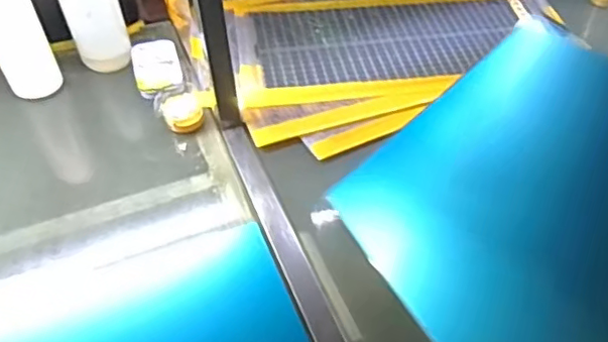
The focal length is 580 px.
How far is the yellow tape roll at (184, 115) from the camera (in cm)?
83.3
